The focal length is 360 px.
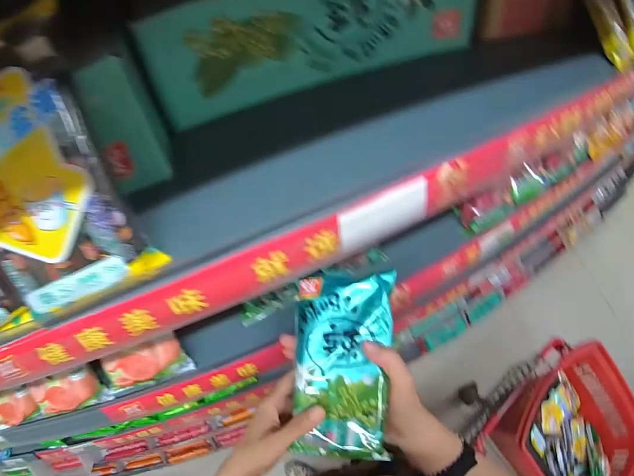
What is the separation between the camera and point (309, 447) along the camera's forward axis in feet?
1.010

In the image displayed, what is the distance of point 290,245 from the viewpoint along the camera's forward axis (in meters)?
0.257

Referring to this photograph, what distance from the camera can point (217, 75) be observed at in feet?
0.926

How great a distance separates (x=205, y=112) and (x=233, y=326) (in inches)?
11.18

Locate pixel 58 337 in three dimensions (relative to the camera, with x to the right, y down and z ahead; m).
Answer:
(-0.188, 0.078, 0.212)

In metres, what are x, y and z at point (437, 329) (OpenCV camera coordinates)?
(0.412, 0.308, 1.154)

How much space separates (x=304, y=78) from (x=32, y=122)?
0.806ft

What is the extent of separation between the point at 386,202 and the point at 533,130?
19.5 cm

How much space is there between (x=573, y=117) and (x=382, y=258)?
321mm

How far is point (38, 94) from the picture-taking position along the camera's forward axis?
14.7 centimetres

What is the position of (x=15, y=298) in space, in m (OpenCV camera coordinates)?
(-0.210, 0.047, 0.188)

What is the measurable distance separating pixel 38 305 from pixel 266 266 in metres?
0.170

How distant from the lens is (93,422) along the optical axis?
1.305 ft

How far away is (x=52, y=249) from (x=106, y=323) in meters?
0.070

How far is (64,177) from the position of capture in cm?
17.1

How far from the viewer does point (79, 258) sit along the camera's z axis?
196 mm

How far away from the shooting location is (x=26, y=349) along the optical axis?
20.6 centimetres

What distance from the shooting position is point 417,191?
0.279 m

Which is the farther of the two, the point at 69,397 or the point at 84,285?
the point at 69,397
